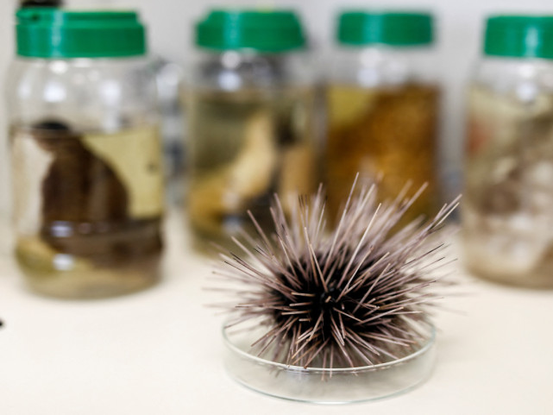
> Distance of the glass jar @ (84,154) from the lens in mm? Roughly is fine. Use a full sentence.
By my estimate, the glass jar @ (84,154) is 631 millimeters from the camera.
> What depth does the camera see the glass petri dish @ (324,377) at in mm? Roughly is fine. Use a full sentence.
The photo places the glass petri dish @ (324,377) at a depth of 535 millimeters.
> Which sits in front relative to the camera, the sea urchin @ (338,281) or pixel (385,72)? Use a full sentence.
Of pixel (385,72) and the sea urchin @ (338,281), the one nearer the lens is the sea urchin @ (338,281).
